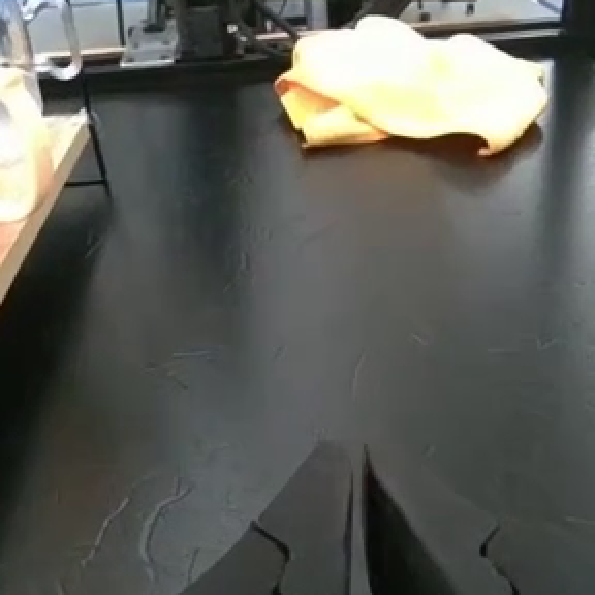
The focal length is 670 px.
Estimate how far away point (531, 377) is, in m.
0.262
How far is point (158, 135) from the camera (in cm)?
49.6
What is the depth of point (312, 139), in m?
0.464
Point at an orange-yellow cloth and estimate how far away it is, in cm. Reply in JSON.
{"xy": [379, 83], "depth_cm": 47.2}
